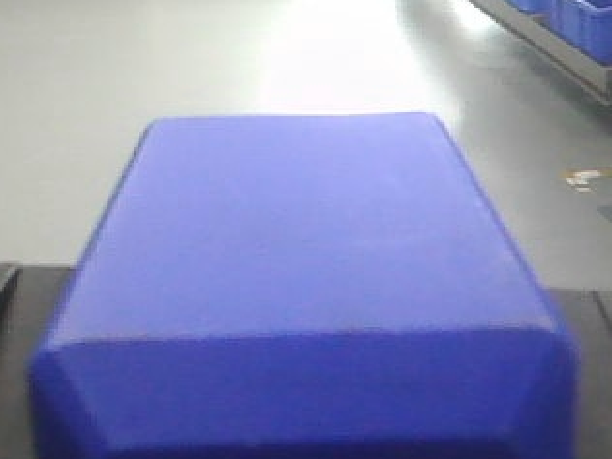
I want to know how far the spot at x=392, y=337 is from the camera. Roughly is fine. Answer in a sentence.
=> The camera is separated from the spot at x=392, y=337 by 8 cm.
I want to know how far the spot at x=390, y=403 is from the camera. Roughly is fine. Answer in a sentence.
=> The camera is separated from the spot at x=390, y=403 by 7 cm.
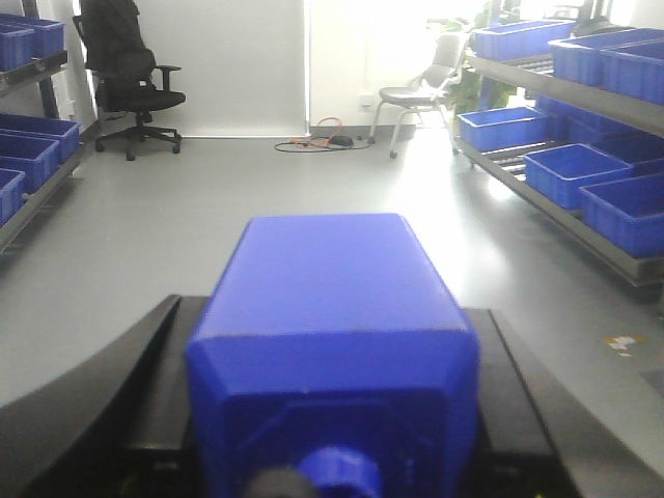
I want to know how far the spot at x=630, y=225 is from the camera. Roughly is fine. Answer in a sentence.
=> The camera is separated from the spot at x=630, y=225 by 182 cm.
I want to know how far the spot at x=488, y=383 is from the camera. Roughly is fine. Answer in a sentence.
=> The camera is separated from the spot at x=488, y=383 by 8 cm.
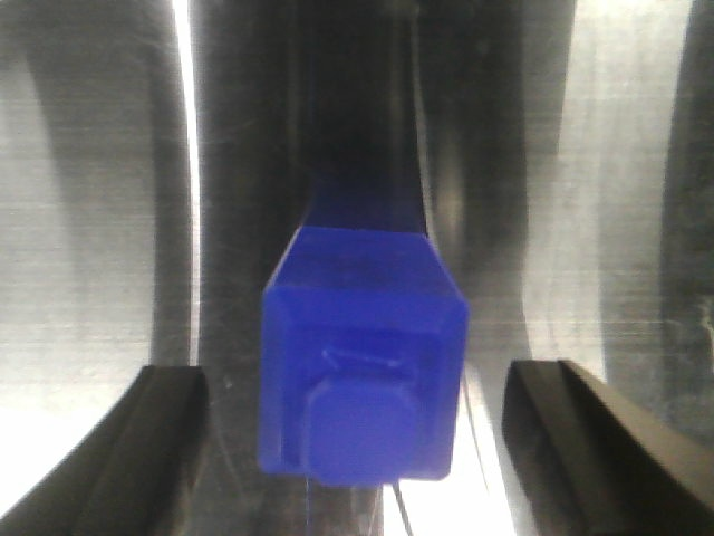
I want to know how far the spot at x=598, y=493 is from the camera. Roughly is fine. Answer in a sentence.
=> The camera is separated from the spot at x=598, y=493 by 8 cm.
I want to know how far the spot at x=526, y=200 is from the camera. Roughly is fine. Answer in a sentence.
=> The camera is separated from the spot at x=526, y=200 by 18 cm.
